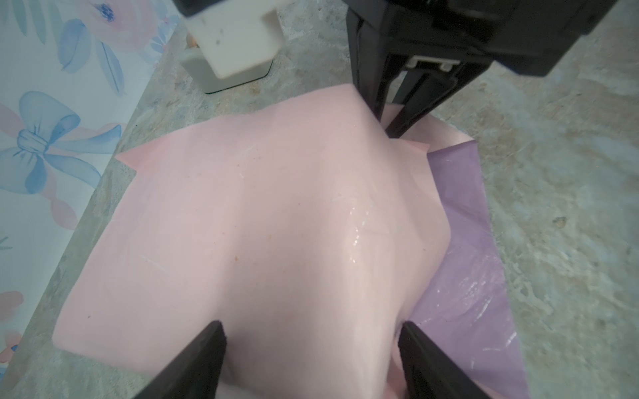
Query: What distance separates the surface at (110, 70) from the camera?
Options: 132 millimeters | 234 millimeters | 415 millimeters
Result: 415 millimeters
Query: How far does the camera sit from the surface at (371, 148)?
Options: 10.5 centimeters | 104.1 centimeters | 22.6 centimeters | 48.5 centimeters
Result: 10.5 centimeters
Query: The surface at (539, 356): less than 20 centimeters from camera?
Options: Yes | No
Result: Yes
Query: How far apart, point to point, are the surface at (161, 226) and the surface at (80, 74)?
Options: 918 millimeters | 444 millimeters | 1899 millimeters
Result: 444 millimeters
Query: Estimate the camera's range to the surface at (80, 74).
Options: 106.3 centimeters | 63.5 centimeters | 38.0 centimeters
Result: 38.0 centimeters
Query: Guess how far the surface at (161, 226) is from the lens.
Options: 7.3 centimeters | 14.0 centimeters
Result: 14.0 centimeters
